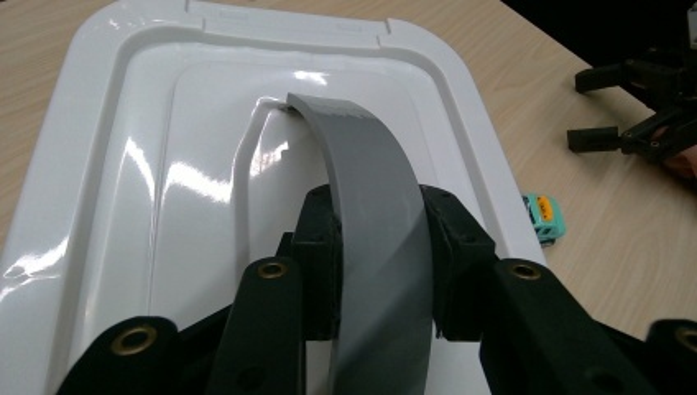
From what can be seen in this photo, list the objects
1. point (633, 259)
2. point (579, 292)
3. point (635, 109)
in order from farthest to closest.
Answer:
point (635, 109)
point (633, 259)
point (579, 292)

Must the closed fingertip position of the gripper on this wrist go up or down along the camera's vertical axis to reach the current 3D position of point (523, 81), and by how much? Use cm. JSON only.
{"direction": "up", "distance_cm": 13.4}

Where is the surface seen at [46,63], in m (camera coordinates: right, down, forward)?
(-0.240, -0.107, 0.281)

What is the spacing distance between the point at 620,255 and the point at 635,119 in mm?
186

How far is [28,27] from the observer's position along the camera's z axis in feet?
0.958

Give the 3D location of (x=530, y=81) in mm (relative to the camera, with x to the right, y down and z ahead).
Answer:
(199, -128, 390)

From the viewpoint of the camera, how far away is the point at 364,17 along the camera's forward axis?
380mm

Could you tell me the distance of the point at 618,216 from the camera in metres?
0.328

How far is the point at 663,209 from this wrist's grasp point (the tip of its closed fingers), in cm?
37.5

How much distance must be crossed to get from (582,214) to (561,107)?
0.422 feet

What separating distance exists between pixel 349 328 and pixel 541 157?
12.92 inches

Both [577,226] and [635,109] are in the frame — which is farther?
[635,109]

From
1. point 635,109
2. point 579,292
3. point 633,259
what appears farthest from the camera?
point 635,109

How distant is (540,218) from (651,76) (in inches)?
8.19

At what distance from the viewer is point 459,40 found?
0.396 metres

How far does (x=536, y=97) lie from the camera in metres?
0.380

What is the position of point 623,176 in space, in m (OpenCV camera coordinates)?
(0.274, -0.021, 0.353)

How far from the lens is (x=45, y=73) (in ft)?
0.909

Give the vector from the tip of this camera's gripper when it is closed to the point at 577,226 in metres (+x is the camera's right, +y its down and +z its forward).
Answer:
(0.193, 0.018, 0.201)

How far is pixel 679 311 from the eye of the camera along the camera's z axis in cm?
29.6

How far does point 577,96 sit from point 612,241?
0.173 meters

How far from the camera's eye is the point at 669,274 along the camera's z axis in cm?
31.1

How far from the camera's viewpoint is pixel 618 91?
41.4 centimetres

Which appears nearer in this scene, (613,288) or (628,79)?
(613,288)

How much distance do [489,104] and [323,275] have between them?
0.337 m

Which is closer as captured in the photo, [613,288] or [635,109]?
[613,288]
